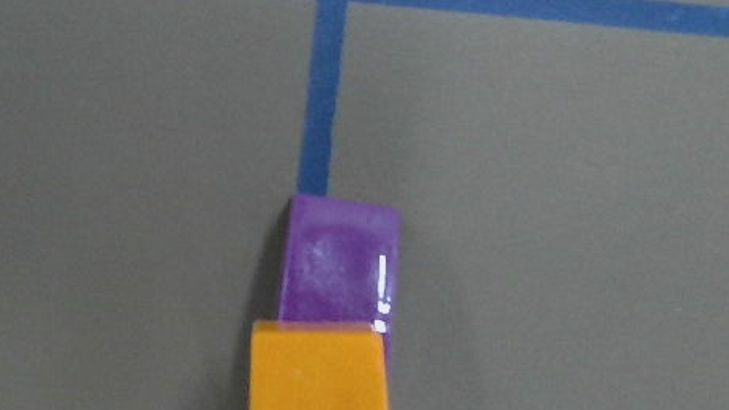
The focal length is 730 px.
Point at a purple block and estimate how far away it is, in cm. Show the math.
Location: (340, 257)
Opposite edges: (283, 266), (396, 280)
Span in the image = √((396 - 283)² + (280 - 266)²) = 114 px
Actual span ≈ 3.3 cm
Depth = focal length · actual span / span in the image = 730 · 3.3 / 114 = 21.1 cm
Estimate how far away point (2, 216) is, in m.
0.231
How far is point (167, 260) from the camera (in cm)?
23.0
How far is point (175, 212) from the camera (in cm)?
23.1
